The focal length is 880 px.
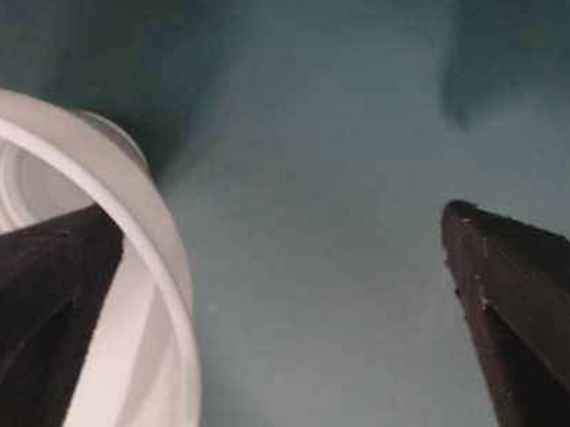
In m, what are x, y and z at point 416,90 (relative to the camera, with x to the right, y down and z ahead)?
(0.028, -0.026, 0.183)

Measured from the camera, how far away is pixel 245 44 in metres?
0.183

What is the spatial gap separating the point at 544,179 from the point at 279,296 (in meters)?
0.065

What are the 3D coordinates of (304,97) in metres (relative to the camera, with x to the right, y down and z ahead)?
(0.004, -0.025, 0.186)

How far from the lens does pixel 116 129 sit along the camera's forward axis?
0.188 meters

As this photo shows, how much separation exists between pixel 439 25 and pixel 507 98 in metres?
0.021

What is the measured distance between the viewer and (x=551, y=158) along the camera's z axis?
18.6 centimetres

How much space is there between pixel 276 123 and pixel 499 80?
0.048m

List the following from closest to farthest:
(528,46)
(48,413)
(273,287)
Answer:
(48,413) → (528,46) → (273,287)

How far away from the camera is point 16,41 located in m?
0.186

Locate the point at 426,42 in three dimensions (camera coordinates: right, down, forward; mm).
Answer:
(29, -35, 180)

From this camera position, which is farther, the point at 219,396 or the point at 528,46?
the point at 219,396

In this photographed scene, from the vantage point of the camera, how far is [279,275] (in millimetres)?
201

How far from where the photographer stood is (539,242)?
0.097 metres

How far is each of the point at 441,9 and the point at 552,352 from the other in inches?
4.33

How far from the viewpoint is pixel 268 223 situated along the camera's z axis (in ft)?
0.647

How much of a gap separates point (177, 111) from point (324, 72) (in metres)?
0.033

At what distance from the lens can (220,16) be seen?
18.1 cm

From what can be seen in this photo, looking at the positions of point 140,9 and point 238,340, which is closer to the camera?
point 140,9

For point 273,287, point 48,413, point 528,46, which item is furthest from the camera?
point 273,287

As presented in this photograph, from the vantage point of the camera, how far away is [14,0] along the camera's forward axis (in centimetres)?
18.3
